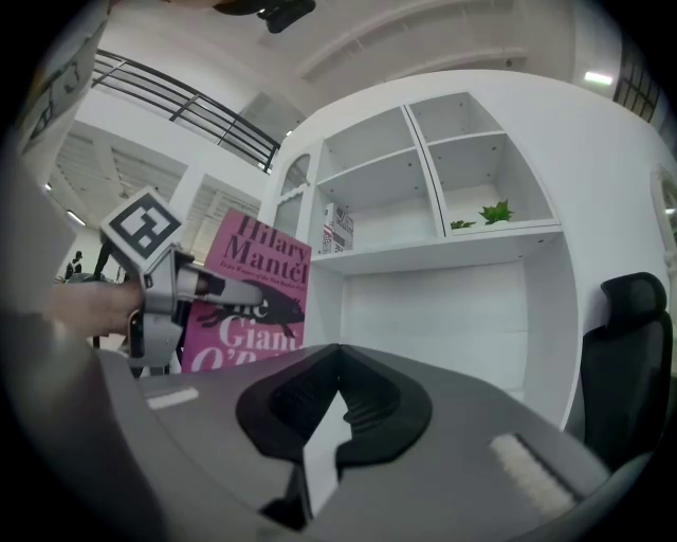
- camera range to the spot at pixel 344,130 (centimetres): 61.2
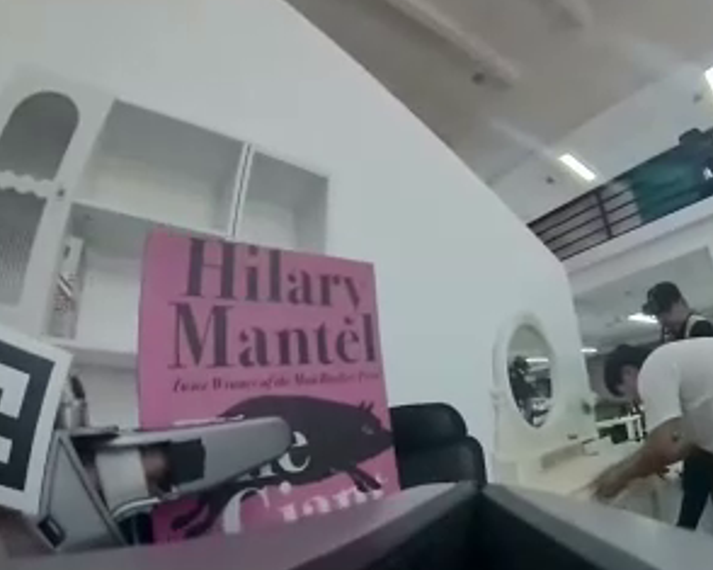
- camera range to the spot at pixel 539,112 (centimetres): 421.4
